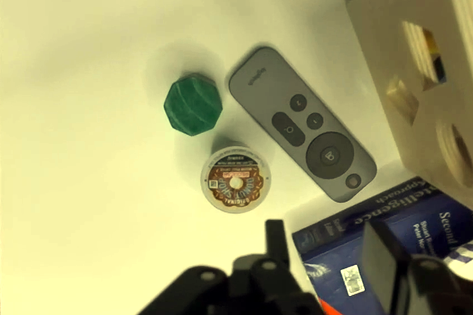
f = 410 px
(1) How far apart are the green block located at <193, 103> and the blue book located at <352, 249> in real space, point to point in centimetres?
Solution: 16.1
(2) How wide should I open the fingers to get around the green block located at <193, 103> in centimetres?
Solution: 3.9
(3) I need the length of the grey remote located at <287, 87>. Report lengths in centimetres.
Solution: 14.1
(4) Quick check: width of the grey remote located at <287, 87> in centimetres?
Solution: 4.7
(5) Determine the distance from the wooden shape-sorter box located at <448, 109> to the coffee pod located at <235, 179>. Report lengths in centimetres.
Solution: 14.0
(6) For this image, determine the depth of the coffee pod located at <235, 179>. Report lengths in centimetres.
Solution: 29.1
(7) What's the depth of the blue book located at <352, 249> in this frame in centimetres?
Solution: 31.8
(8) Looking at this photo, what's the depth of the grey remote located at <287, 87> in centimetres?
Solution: 31.3
